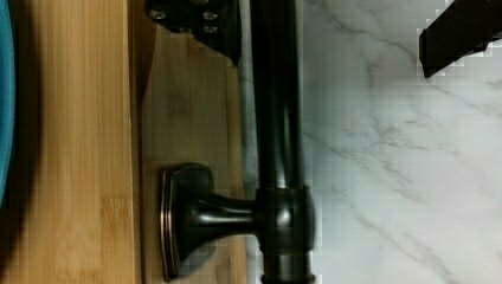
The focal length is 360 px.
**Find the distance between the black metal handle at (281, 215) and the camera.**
157 millimeters.

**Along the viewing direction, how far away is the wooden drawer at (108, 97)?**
138 millimeters.

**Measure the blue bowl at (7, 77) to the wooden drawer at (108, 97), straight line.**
33 millimeters.

